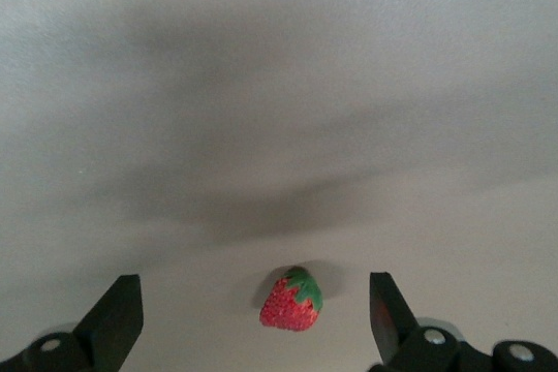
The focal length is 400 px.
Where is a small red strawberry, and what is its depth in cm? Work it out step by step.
Pixel: (292, 305)
Opposite edges: (282, 327), (309, 274)
Apparent span = sqrt((309 - 282)^2 + (327 - 274)^2) = 59 px
Physical span ≈ 3.4 cm
Depth = focal length * physical span / apparent span = 400 * 3.4 / 59 = 23.1 cm
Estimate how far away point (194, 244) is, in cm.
23.6
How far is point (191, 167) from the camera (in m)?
0.22
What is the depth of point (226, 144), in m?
0.21
